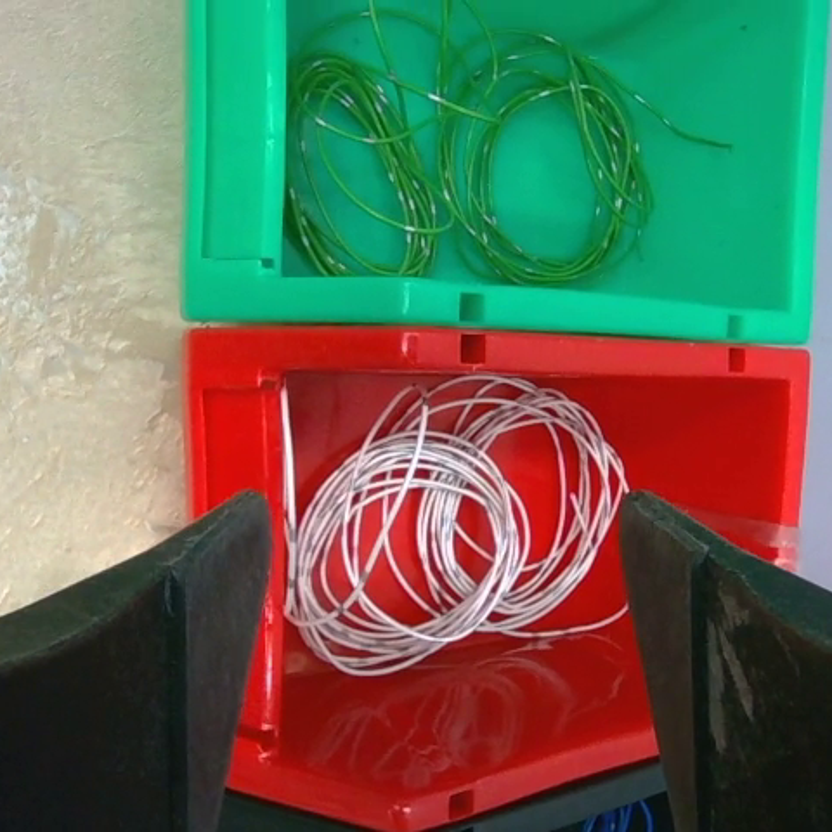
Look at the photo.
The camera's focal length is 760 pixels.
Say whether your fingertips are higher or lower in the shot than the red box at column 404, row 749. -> higher
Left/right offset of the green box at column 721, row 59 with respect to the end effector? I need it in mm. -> 90 millimetres to the right
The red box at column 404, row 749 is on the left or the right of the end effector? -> left
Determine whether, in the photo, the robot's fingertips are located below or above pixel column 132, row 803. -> above
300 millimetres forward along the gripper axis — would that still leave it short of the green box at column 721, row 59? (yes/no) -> no
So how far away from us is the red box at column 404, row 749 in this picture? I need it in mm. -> 201 millimetres
